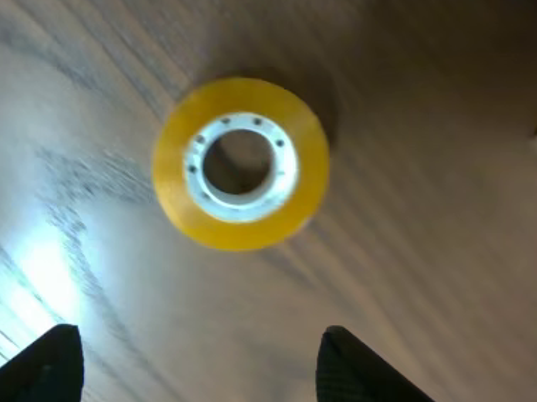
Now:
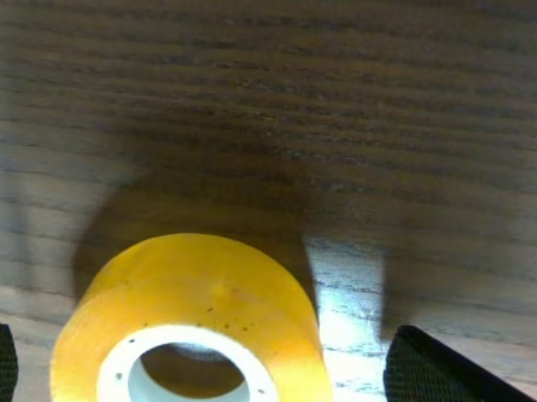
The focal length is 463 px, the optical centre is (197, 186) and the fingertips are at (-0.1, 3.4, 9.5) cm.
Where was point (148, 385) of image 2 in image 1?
[208, 184]
